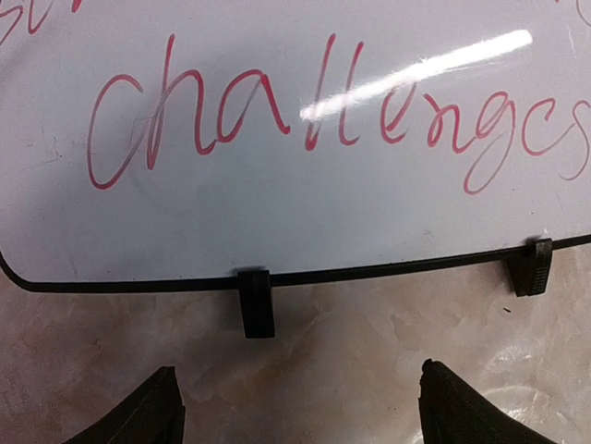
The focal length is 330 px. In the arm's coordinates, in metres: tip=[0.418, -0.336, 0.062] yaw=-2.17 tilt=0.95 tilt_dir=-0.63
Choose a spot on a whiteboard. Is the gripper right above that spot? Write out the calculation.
Whiteboard: at (187, 139)
Spot straight below the gripper: (296, 384)
Offset right in the picture ≈ -0.041 m
Offset up in the picture ≈ 0.085 m
Picture right, in the arm's axes = (cos(yaw), sin(yaw)) = (cos(-2.17), sin(-2.17)) = (-0.564, -0.826)
Picture up, in the arm's axes = (-sin(yaw), cos(yaw)) = (0.826, -0.564)
Move = offset right * picture right + offset up * picture up = -0.041 * (-0.564, -0.826) + 0.085 * (0.826, -0.564) = (0.093, -0.014) m
Goal = tip + move = (0.418, -0.336) + (0.093, -0.014) = (0.511, -0.350) m
Distance to move = sqrt(0.093^2 + (-0.014)^2) = 0.094 m
Lined up (within 0.02 m)? 0.094 >= 0.02, so no
